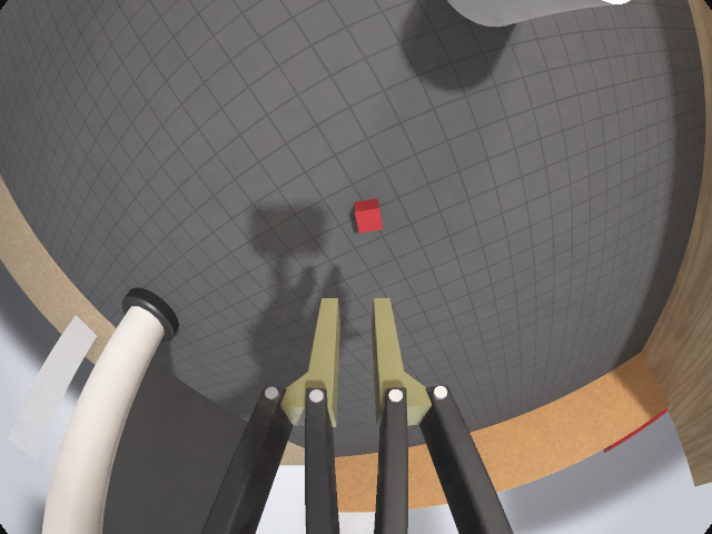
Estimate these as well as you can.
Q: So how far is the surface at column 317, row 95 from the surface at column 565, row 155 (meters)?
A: 0.214 m
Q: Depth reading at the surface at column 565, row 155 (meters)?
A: 0.177 m
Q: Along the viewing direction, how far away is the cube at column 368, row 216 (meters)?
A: 0.202 m
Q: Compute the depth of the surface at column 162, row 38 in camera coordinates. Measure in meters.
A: 0.120 m
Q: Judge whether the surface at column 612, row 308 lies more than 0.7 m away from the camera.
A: no
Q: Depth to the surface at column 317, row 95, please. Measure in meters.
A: 0.163 m
